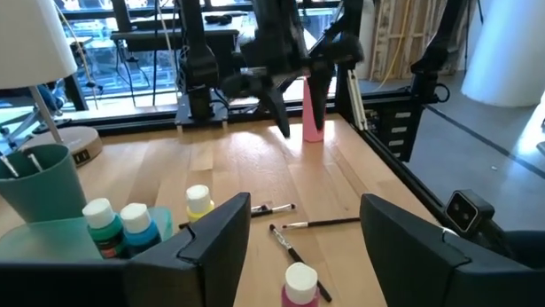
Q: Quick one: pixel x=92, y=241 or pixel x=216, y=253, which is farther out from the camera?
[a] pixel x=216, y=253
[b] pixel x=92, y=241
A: [b]
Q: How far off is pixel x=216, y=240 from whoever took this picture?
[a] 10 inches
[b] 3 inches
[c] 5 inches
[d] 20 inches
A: [b]
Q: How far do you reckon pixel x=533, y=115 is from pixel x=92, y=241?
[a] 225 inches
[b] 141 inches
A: [b]
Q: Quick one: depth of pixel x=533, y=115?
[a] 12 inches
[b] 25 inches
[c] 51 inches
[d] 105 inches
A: [d]
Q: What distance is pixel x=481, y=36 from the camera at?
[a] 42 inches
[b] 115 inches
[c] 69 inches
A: [b]
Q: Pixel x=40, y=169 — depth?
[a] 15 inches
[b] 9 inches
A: [a]
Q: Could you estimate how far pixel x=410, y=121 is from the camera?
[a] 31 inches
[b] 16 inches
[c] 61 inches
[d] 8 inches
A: [a]
